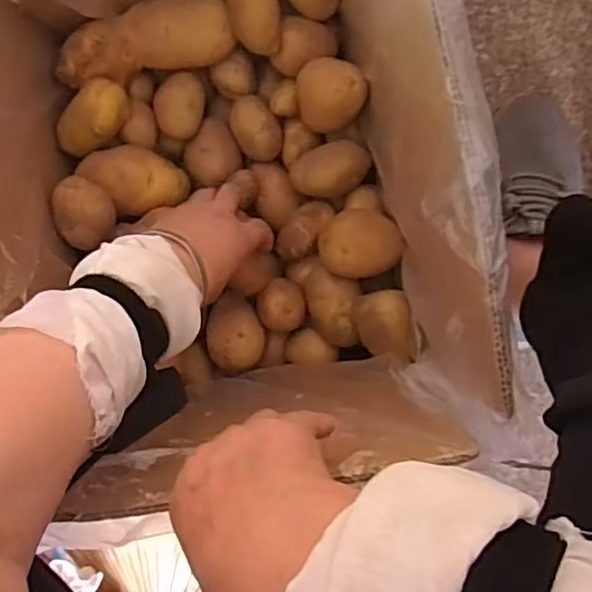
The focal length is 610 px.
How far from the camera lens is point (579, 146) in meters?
0.659

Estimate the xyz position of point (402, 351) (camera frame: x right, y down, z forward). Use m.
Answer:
(0.077, 0.042, 0.478)

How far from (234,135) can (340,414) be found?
0.991 ft

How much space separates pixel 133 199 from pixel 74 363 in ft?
0.876

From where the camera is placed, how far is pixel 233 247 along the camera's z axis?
1.502 ft

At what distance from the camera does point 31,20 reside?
0.522 m

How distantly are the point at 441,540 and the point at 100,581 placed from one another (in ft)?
1.993

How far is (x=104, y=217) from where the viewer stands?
0.512 metres

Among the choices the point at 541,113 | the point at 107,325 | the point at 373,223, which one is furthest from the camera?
the point at 541,113

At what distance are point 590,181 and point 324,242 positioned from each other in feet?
1.030

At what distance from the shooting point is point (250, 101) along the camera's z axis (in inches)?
22.36

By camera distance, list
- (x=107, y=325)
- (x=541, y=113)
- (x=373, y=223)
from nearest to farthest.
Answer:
1. (x=107, y=325)
2. (x=373, y=223)
3. (x=541, y=113)

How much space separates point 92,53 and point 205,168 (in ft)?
0.481

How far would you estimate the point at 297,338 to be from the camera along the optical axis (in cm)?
57.9

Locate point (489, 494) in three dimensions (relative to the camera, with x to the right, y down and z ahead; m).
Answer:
(0.060, 0.064, 0.206)

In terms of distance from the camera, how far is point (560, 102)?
65.5cm

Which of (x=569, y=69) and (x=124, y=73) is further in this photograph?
(x=569, y=69)

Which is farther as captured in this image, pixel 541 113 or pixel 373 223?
pixel 541 113

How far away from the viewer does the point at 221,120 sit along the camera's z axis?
57.9cm

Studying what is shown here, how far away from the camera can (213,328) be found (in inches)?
21.98

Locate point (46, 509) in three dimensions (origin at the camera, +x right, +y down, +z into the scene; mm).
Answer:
(-121, 102, 280)

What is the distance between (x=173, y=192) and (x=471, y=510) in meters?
0.428
